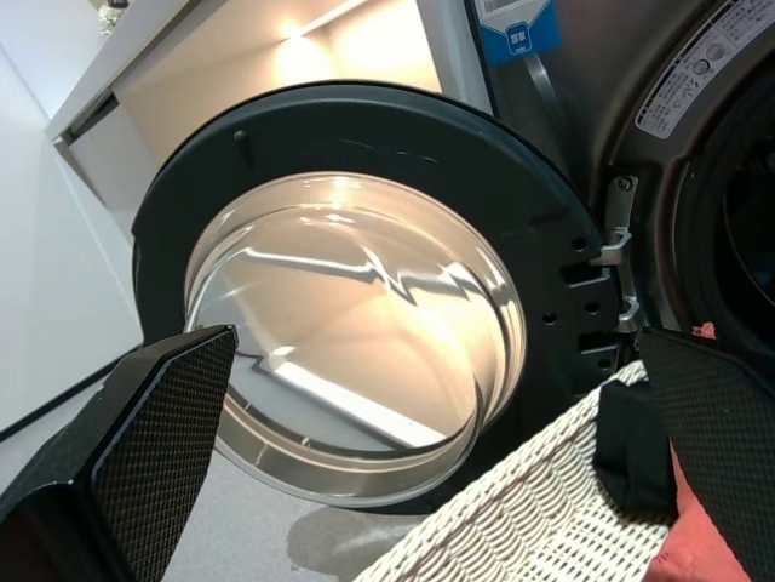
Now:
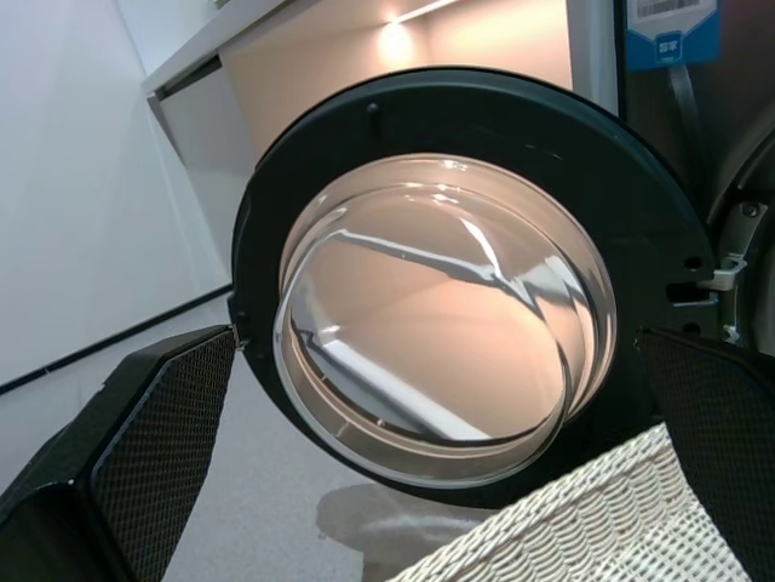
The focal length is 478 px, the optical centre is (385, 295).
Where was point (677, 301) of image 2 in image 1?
[573, 282]
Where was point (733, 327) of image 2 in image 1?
[633, 298]
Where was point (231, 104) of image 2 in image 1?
[137, 141]
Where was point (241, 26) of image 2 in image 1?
[126, 61]
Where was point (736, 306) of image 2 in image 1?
[632, 276]
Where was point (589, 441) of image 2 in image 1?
[521, 430]
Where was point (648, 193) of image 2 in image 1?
[523, 182]
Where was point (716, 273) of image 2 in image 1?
[603, 249]
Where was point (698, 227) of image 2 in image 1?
[577, 208]
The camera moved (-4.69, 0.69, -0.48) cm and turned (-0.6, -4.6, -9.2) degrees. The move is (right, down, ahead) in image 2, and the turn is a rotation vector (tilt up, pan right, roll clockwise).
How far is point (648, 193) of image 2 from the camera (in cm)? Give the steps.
In image 1: (523, 182)
Lens distortion: small
Without the rotation = (523, 182) rotated by (0.6, 4.6, 9.2) degrees = (583, 201)
Shift in x = 583 − 648 = -65 px
Pixels from centre = 583 − 385 = 198 px
Depth = (focal length × move right − pixels from centre × move ahead) ÷ shift = (478 × (-4.69) − 198 × (-0.48)) ÷ (-65) = (-2241.82 − (-95.04)) ÷ (-65) = -2146.78 ÷ (-65) = 33.0 cm
